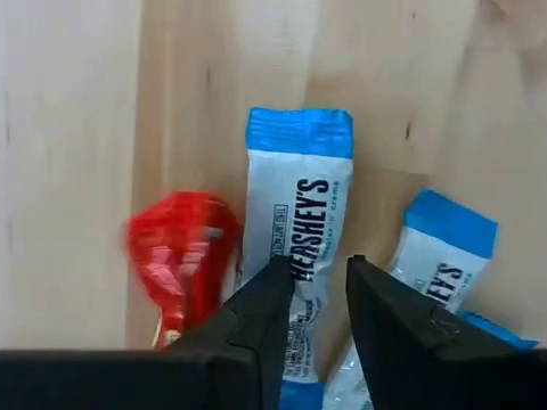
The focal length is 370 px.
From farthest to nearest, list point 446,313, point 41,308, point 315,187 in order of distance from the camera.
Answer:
1. point 41,308
2. point 315,187
3. point 446,313

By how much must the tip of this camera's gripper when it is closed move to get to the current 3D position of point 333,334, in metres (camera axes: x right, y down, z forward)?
(0.008, 0.025, 0.020)

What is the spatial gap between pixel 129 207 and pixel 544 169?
0.434ft

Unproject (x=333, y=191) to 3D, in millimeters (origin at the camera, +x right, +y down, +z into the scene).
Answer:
(16, -3, 97)

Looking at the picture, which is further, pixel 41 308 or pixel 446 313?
pixel 41 308

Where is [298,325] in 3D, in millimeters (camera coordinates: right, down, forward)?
(7, 35, 108)

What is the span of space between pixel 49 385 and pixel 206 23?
0.09 meters

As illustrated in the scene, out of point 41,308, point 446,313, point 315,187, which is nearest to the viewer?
point 446,313

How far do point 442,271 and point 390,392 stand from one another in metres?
0.05

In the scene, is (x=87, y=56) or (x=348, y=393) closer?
(x=87, y=56)

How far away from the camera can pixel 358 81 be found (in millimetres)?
106

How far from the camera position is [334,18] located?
0.331ft

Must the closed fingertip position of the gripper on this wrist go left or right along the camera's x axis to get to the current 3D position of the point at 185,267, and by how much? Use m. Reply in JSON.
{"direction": "left", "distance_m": 0.037}

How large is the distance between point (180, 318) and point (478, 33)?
116mm

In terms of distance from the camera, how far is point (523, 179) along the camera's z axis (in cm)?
11.8

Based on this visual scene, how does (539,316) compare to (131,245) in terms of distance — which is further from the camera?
(539,316)

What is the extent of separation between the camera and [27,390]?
3.7 cm

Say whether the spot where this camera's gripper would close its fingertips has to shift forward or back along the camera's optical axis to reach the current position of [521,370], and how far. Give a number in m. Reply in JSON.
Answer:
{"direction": "back", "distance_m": 0.072}

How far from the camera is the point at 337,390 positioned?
128mm

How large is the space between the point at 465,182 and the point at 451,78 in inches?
1.30

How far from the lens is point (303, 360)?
113 millimetres

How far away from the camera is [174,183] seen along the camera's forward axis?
0.11 metres

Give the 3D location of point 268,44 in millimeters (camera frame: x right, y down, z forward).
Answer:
(-1, -44, 102)

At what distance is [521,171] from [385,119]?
5.0 cm

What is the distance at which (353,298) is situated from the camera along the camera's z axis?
9.5 centimetres

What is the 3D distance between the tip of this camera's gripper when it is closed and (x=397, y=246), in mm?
27

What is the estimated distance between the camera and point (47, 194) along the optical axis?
4.30 inches
